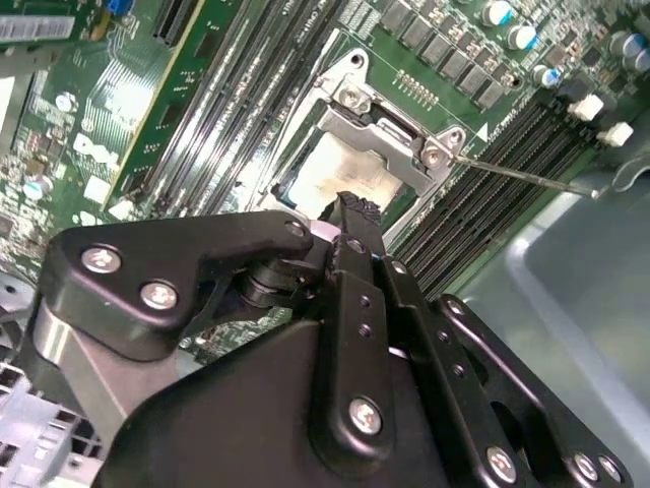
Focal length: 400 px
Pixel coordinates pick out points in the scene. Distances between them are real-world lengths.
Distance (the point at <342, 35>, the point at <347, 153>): 4.7 centimeters
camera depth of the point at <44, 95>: 16.8 centimeters
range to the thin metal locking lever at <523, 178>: 18.9 centimeters
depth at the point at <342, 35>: 16.0 centimeters
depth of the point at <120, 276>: 6.7 centimeters
